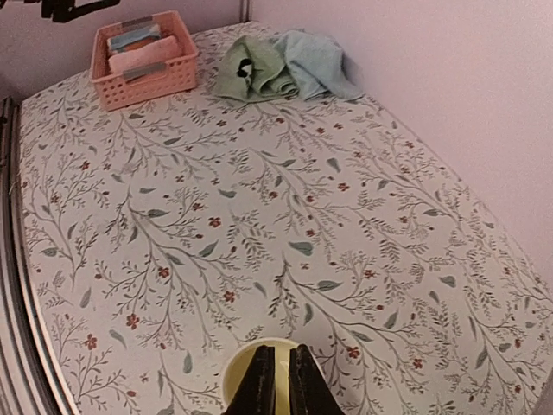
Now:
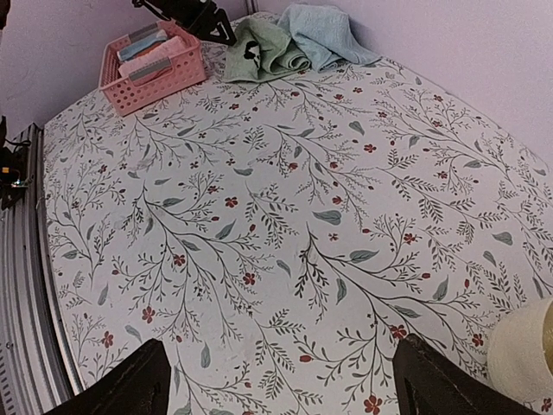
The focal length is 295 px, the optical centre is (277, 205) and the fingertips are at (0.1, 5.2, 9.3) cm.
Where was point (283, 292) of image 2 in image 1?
[259, 311]
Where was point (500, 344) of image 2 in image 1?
[436, 368]
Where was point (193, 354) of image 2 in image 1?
[177, 360]
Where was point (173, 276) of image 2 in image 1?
[157, 287]
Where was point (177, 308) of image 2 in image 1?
[161, 317]
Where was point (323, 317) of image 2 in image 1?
[292, 336]
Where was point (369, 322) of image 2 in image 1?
[330, 343]
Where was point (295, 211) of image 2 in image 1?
[273, 238]
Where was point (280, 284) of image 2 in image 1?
[256, 303]
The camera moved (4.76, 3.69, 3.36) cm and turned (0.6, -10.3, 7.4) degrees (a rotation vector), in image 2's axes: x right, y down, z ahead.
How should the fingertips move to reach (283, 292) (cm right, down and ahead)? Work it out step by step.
Same point in image 1: (259, 311)
Lens distortion: small
Corrected for the turn = (259, 311) rotated by (-0.6, 10.3, -7.4) degrees = (326, 314)
Disparity in x = 326 - 283 = 43 px
Pixels from centre = 326 - 277 = 49 px
Depth = (focal length · move right - pixels from centre · move ahead) / disparity = (295 · 4.76 - 49 · 3.36) / 43 = (1404.2 - 164.64) / 43 = 1239.56 / 43 = 28.8 cm
Right of the camera ≈ 0.6 cm
Down from the camera ≈ 8.8 cm
Offset = (right, down, depth) - fingertips = (0.6, 8.8, 28.8) - (0.1, 5.2, 9.3) = (0.5, 3.6, 19.5) cm
Between the fingers? no
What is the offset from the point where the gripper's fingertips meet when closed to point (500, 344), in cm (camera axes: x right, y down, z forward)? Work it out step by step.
Same point in image 1: (436, 368)
Lens distortion: too large to triangulate
Depth ≈ 21.5 cm
Right of the camera ≈ 22.5 cm
Down from the camera ≈ 14.0 cm
Offset = (right, down, depth) - fingertips = (22.5, 14.0, 21.5) - (0.1, 5.2, 9.3) = (22.4, 8.8, 12.2) cm
Between the fingers? no
